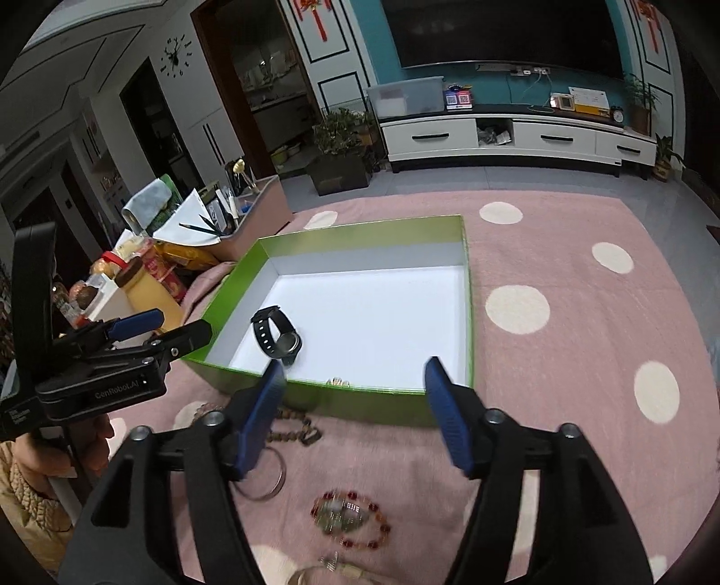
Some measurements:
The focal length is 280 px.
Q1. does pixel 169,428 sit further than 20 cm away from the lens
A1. yes

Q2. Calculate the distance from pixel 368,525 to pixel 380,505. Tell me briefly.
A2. roughly 2.0 cm

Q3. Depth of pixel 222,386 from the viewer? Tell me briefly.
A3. It's about 26.4 cm away.

